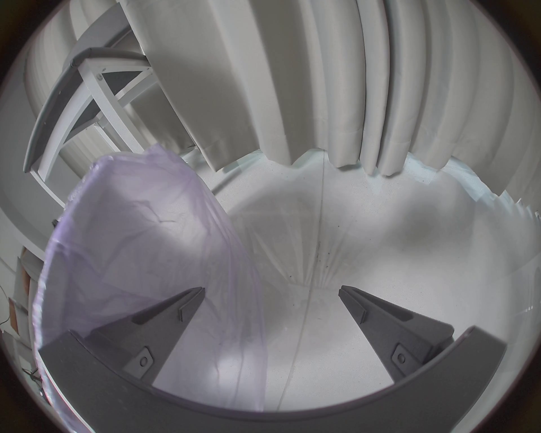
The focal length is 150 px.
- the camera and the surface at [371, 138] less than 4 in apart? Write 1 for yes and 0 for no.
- 0
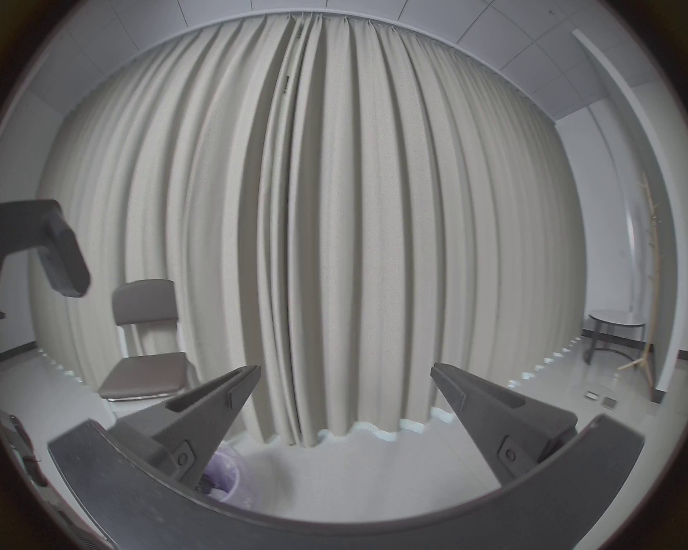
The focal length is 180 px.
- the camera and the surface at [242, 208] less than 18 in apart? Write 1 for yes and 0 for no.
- 0
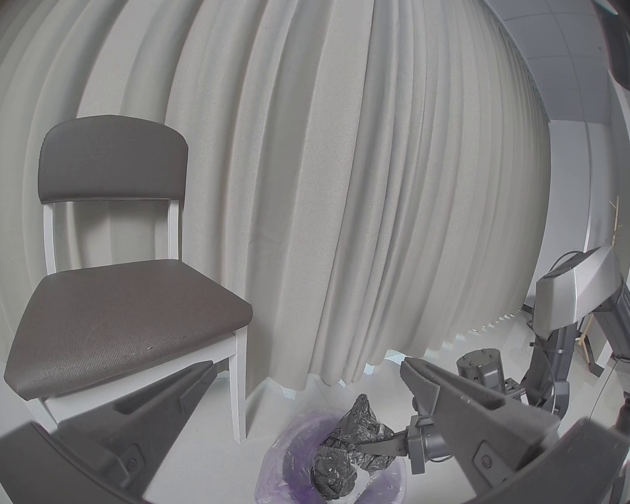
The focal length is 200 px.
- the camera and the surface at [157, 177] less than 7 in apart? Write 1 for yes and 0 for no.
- 0
